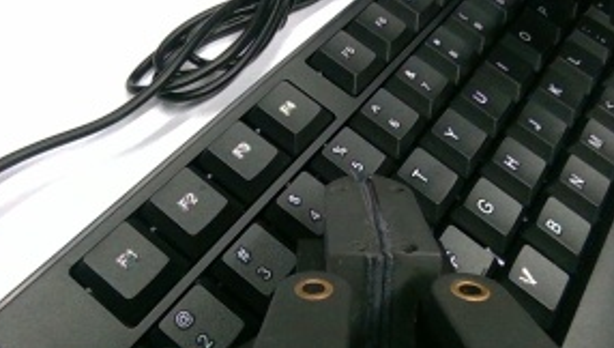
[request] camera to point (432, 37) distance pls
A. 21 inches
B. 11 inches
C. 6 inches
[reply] C
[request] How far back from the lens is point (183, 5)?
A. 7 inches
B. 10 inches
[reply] A
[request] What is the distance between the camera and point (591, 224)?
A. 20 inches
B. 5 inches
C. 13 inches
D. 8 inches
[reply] B
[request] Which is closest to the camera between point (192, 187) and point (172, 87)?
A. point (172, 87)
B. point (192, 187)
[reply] B
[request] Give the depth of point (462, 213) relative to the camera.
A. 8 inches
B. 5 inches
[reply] B
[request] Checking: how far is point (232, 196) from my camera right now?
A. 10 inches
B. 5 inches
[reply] B
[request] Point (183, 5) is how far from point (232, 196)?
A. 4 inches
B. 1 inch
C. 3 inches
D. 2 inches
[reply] A
